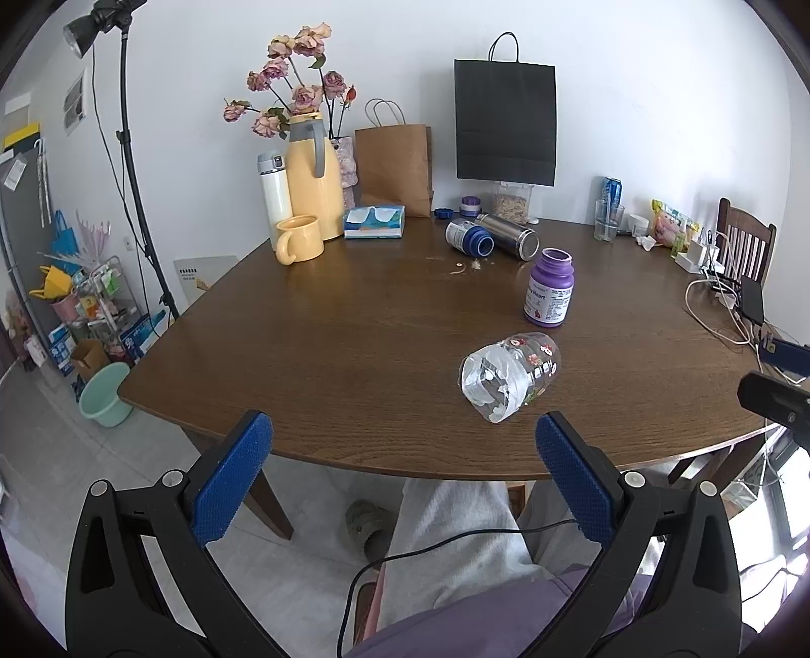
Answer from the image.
### Camera-frame coordinates of the tissue pack (x right, y down, z forward), in cm?
(-7.7, -22.3, 65.7)

### so where's the yellow jug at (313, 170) relative to the camera? x, y, z please, in cm, axes x right, y down, z forward.
(-19.1, -32.7, 59.7)

### Roughly where is the yellow mug relative to the camera, in cm? Use x right, y down, z forward for the axes and give x, y, z.
(-20.5, -15.8, 58.7)

